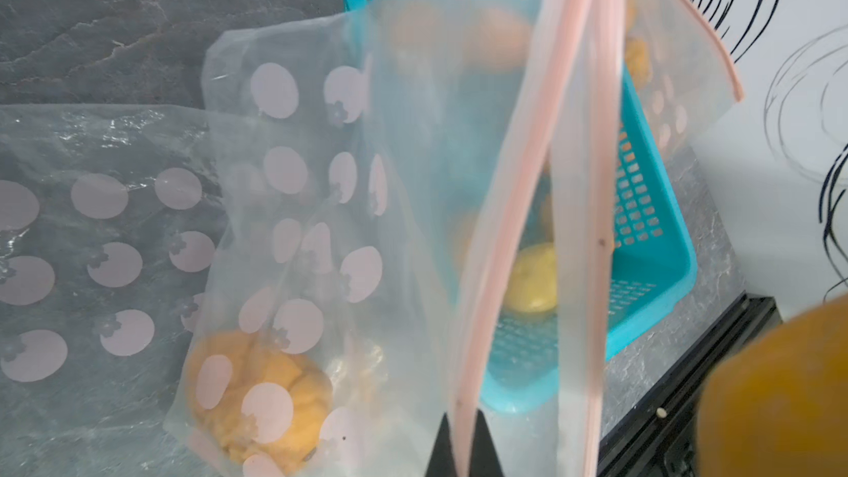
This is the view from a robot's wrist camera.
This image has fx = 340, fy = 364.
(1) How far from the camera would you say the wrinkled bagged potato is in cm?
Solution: 19.9 centimeters
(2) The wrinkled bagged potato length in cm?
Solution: 8.7 centimeters
